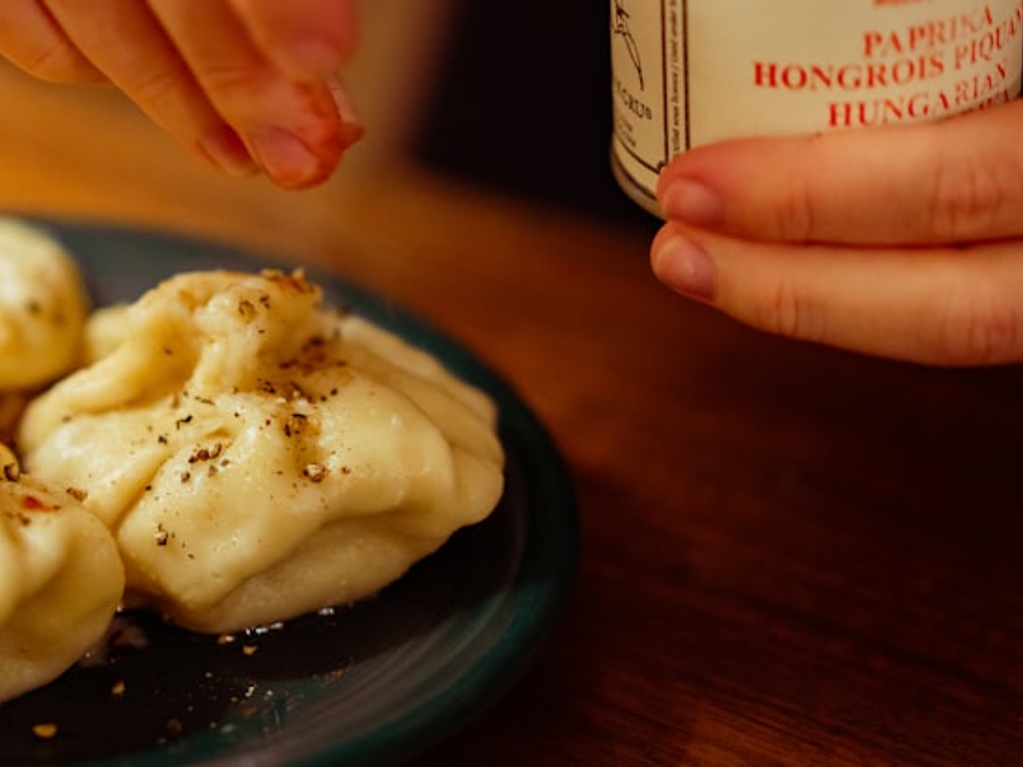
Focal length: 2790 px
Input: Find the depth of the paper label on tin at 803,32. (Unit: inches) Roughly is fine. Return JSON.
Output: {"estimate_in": 15}
